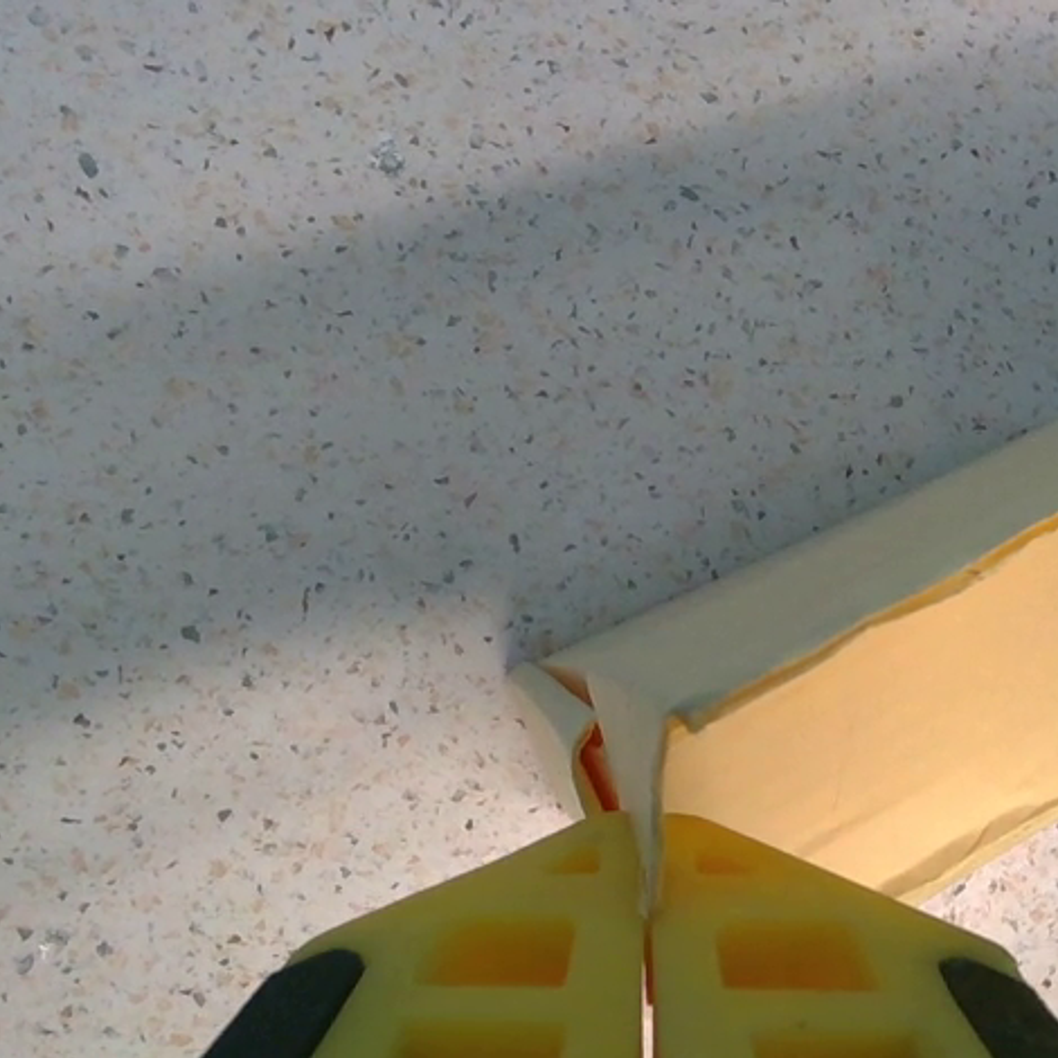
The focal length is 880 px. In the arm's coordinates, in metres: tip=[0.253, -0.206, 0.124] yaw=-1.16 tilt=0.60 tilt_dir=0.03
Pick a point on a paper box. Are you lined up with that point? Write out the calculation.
Paper box: pixel (912, 687)
Going straight down, the gripper lands at: (540, 732)
Gap right in the picture ~ 0.086 m
Gap up in the picture ~ 0.009 m
Picture right, in the arm's axes = (cos(yaw), sin(yaw)) = (cos(-1.16), sin(-1.16)) = (0.399, -0.917)
Picture up, in the arm's axes = (-sin(yaw), cos(yaw)) = (0.917, 0.399)
Move = gap right * picture right + gap up * picture up = 0.086 * (0.399, -0.917) + 0.009 * (0.917, 0.399) = (0.043, -0.075) m
New position = tip + move = (0.253, -0.206) + (0.043, -0.075) = (0.296, -0.281) m
Distance to move = sqrt(0.043**2 + (-0.075)**2) = 0.086 m
Lined up (within 0.02 m)? 0.086 >= 0.02, so no
